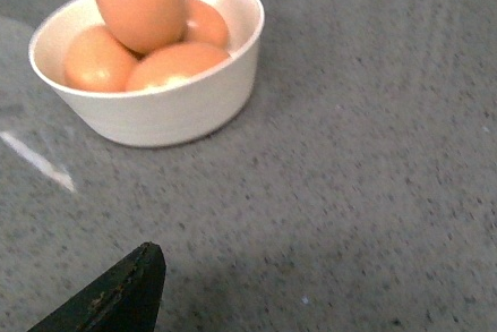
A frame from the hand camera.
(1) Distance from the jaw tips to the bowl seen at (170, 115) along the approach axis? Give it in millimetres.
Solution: around 112 millimetres
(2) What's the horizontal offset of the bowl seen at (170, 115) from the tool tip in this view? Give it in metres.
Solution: left 0.068 metres
